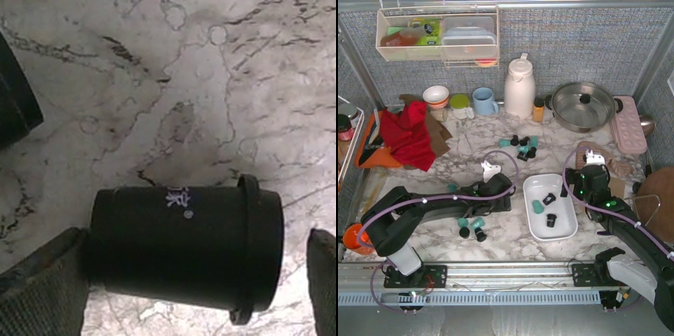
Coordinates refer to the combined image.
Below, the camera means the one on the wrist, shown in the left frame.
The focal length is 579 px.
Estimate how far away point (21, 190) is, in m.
0.15
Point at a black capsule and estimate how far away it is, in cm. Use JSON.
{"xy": [182, 246], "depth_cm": 13.0}
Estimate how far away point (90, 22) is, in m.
0.14
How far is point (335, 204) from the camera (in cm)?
16.6
